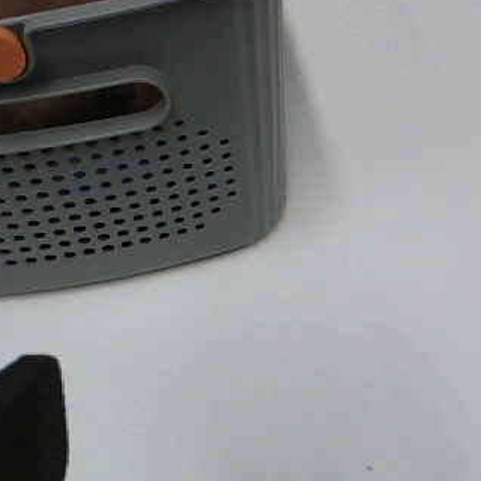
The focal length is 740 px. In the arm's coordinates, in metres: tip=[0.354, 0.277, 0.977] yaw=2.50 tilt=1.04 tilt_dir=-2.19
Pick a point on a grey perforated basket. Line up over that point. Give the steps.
Grey perforated basket: pixel (170, 184)
Going straight down, the gripper lands: below the image
Gap right in the image ≈ -0.070 m
Gap up in the image ≈ 0.201 m
Image right, in the arm's axes = (cos(yaw), sin(yaw)) = (cos(2.50), sin(2.50)) = (-0.801, 0.598)
Image up, in the arm's axes = (-sin(yaw), cos(yaw)) = (-0.598, -0.801)
Move = gap right × image right + gap up × image up = -0.070 × (-0.801, 0.598) + 0.201 × (-0.598, -0.801) = (-0.064, -0.203) m
Goal = tip + move = (0.354, 0.277) + (-0.064, -0.203) = (0.290, 0.074) m
Distance to move = √((-0.064)² + (-0.203)²) = 0.213 m
Lined up before moving (within 0.02 m)? 0.213 ≥ 0.02, so no
